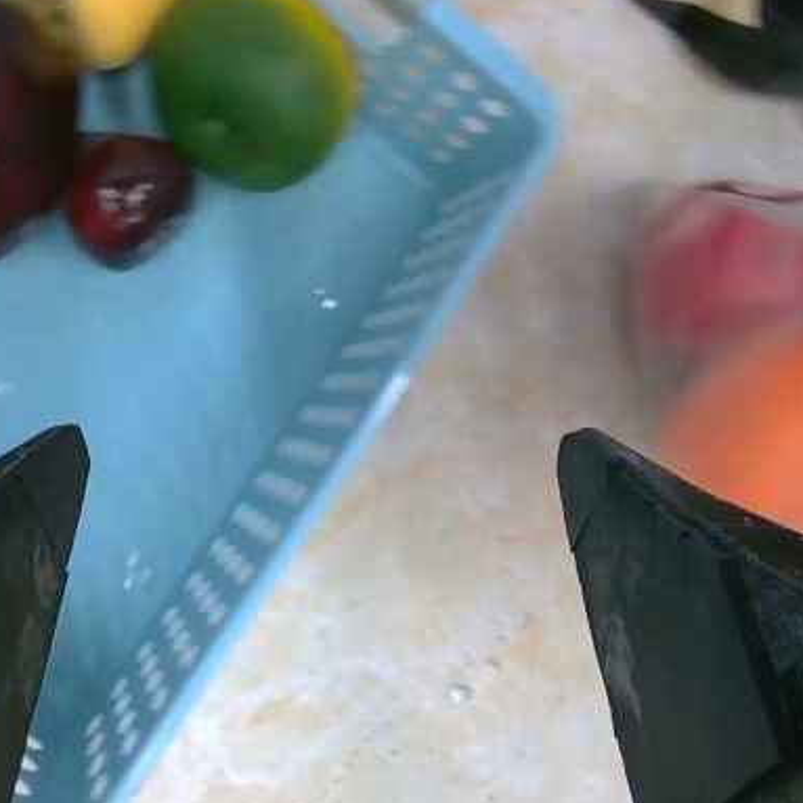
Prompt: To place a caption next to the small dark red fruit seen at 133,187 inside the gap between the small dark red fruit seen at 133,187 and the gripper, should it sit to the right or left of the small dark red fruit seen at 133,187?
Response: right

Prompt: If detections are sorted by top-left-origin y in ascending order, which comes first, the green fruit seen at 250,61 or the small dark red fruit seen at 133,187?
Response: the green fruit

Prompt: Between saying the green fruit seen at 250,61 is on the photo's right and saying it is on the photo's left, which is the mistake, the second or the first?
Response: the first

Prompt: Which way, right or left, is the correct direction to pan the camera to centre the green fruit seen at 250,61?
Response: left

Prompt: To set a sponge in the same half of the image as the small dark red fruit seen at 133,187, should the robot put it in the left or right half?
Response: left

